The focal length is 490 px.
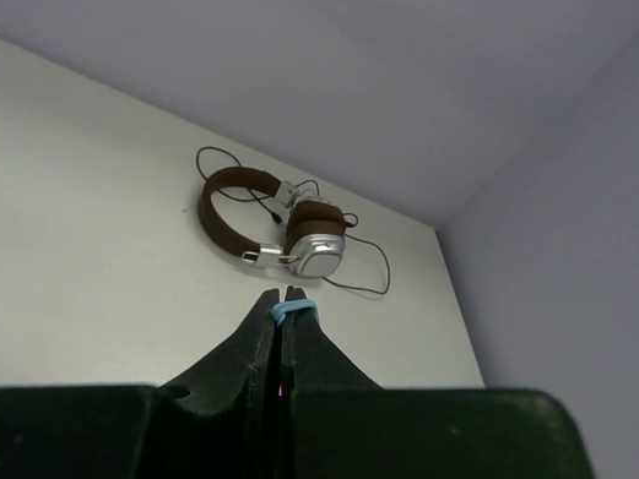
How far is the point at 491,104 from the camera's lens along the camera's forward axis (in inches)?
29.15

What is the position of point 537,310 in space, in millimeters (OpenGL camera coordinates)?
(293, -95, -660)

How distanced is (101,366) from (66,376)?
29 millimetres

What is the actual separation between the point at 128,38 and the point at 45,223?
0.976 feet

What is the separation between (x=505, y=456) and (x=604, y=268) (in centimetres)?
65.8

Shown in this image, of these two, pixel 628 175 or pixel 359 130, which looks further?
pixel 359 130

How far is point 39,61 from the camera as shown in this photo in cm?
62.1

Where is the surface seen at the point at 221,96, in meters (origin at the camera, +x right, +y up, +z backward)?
(-0.142, 0.208, -0.695)

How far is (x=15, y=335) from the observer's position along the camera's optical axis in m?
0.39

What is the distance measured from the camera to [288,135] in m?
0.75

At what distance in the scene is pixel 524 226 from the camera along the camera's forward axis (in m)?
0.73

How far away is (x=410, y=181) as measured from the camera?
829mm

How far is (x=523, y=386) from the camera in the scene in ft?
2.10

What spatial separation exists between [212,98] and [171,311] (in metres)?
0.35

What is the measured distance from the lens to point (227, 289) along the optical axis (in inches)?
21.25

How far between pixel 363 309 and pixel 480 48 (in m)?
0.40

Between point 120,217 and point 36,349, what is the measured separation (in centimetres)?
18.1

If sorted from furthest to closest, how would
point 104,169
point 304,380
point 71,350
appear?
1. point 104,169
2. point 71,350
3. point 304,380

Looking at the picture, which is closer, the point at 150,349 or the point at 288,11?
the point at 150,349

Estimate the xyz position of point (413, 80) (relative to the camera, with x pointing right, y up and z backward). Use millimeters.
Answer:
(136, 230, -703)

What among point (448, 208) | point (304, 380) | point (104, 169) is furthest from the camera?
point (448, 208)

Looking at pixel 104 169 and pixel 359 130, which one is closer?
pixel 104 169

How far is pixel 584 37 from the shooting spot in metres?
0.68
